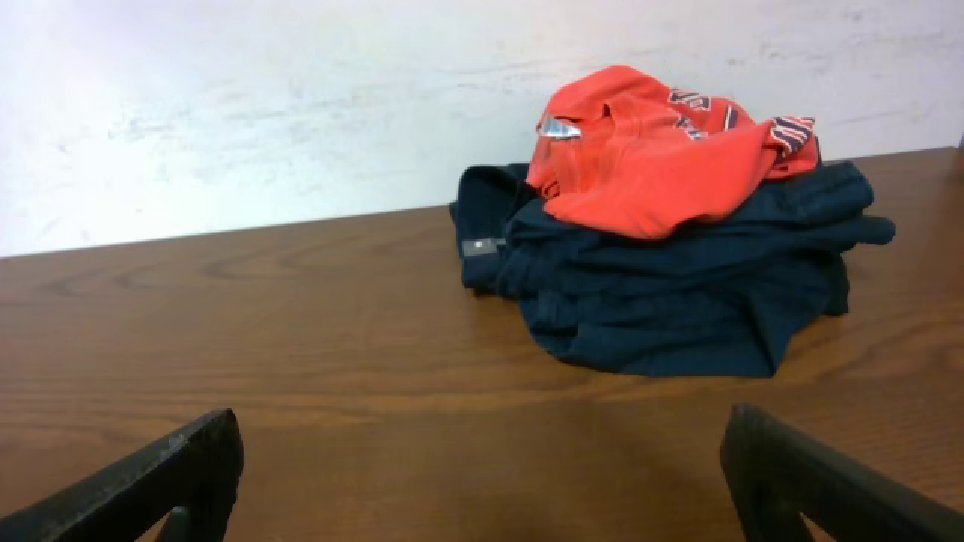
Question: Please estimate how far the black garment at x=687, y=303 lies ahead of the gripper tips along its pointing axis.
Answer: Along the gripper's pointing direction, the black garment at x=687, y=303 lies ahead of the fingertips by 23.9 centimetres.

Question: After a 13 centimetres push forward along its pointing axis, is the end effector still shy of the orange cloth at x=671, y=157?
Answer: yes

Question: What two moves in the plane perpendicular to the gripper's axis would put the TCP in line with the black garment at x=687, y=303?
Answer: Aligning the claw with the black garment at x=687, y=303 in the tool frame takes 15.0 centimetres to the right and 9.7 centimetres down.

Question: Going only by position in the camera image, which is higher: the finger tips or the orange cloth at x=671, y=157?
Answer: In the camera image, the orange cloth at x=671, y=157 appears higher than the finger tips.

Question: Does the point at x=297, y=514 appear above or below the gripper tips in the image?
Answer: In the image, the point at x=297, y=514 is below the gripper tips.

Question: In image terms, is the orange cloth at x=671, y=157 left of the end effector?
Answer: no

